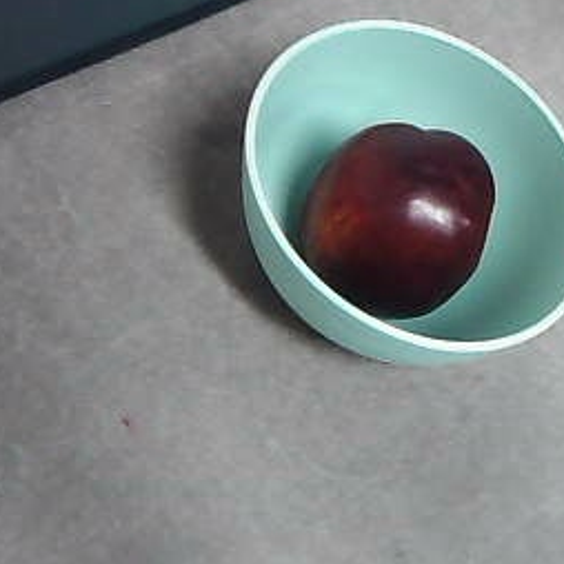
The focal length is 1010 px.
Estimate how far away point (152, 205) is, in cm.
34.1
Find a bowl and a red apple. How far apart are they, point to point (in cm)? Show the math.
Bowl: pixel (356, 76), depth ≈ 35.1 cm
Red apple: pixel (400, 200), depth ≈ 31.2 cm
Gap across the image ≈ 5.2 cm
Depth gap = 35.1 - 31.2 = 3.9 cm
Distance = sqrt(gap across the image^2 + depth gap^2) = sqrt(5.2^2 + 3.9^2) = 6.5 cm
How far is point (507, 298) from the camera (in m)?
0.35
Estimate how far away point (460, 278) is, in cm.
33.4
